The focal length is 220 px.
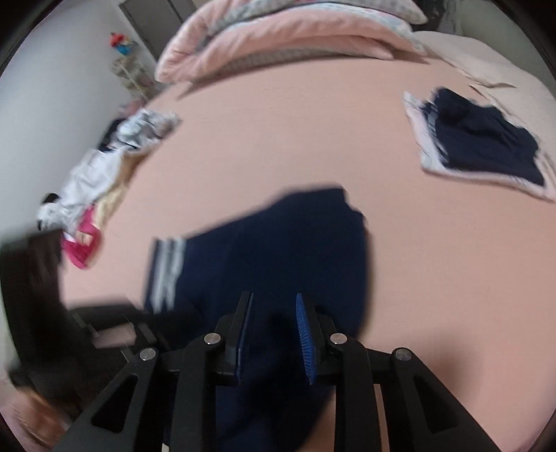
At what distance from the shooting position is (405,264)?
14.9cm

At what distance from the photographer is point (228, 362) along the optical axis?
62 mm

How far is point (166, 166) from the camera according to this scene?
0.37 metres

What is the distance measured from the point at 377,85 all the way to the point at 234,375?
0.45 metres

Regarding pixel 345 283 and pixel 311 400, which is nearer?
pixel 311 400

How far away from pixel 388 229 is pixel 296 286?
0.09 metres

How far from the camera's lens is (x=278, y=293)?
15.1 centimetres

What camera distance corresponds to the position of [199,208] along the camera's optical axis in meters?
0.26

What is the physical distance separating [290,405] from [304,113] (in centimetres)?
36.1

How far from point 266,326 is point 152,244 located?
8.11 inches

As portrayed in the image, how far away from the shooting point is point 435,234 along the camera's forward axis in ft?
0.50

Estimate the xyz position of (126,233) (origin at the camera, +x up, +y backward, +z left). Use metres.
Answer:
(-0.008, -0.297, 0.252)

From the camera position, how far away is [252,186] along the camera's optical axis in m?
0.25

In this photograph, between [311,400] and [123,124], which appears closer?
[311,400]

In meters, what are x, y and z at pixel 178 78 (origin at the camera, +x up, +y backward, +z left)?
(0.554, -0.603, 0.366)

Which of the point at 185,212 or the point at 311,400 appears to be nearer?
the point at 311,400

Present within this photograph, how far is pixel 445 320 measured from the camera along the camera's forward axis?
11.3 cm

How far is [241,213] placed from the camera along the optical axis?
9.12 inches

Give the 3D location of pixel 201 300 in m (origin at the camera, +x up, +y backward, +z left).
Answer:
(-0.066, -0.178, 0.069)

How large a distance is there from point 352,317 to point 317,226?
7.5 centimetres

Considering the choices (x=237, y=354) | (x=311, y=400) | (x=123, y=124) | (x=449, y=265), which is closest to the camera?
(x=237, y=354)

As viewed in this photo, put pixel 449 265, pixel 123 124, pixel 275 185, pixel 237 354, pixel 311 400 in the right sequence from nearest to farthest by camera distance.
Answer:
pixel 237 354, pixel 311 400, pixel 449 265, pixel 275 185, pixel 123 124

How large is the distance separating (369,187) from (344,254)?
8.3 centimetres
